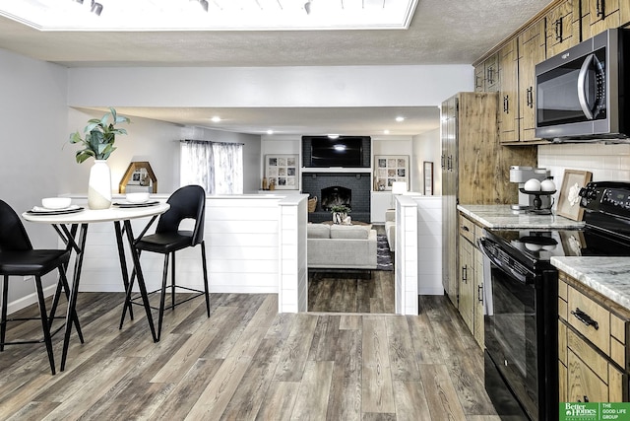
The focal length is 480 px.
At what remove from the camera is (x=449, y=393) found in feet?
8.42

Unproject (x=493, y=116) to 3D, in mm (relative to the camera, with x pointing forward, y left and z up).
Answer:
(3830, -1441, 754)

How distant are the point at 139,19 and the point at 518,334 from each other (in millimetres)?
3079

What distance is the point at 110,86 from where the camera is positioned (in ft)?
16.0

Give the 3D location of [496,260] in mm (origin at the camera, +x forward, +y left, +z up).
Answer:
(2350, -898, -248)

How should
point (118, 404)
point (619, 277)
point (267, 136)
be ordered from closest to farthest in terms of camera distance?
point (619, 277) < point (118, 404) < point (267, 136)

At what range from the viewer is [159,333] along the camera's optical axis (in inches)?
133

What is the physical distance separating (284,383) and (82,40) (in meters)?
2.93

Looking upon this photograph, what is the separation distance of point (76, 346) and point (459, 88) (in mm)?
3935

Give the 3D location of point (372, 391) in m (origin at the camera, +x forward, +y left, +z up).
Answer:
(2.60, -0.31, -0.99)

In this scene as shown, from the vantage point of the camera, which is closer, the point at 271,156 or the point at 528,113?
the point at 528,113

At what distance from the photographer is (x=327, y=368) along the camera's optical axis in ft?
9.53

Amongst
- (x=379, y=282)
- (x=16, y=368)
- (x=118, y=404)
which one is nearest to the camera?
(x=118, y=404)

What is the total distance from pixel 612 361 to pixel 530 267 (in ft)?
1.79

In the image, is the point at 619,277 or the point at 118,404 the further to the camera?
the point at 118,404

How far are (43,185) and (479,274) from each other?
3.88m

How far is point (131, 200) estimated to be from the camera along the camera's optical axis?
11.8 feet

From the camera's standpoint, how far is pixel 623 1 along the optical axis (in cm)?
204

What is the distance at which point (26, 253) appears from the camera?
2.97 metres

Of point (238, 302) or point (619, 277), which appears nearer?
point (619, 277)

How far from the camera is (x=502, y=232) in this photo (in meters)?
2.58

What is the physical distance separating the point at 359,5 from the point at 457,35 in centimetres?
79

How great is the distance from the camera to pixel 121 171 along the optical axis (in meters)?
5.77
